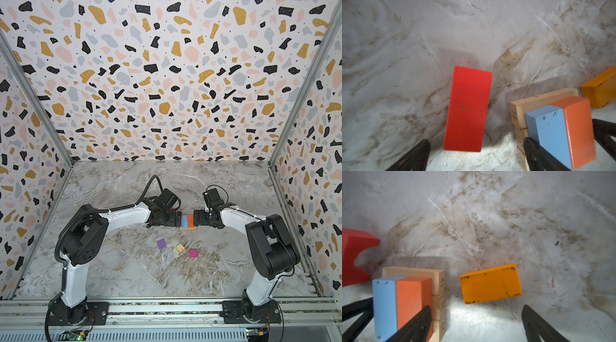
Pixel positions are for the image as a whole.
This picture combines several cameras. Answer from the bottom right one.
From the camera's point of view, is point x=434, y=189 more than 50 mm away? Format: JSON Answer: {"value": true}
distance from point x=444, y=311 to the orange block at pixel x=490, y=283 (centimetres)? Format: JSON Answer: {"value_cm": 6.7}
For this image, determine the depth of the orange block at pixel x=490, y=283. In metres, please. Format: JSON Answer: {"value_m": 0.095}
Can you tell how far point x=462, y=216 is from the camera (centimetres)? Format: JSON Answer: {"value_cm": 11.2}
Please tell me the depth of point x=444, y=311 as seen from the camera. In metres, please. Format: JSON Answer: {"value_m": 0.115}
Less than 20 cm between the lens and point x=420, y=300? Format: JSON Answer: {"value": true}
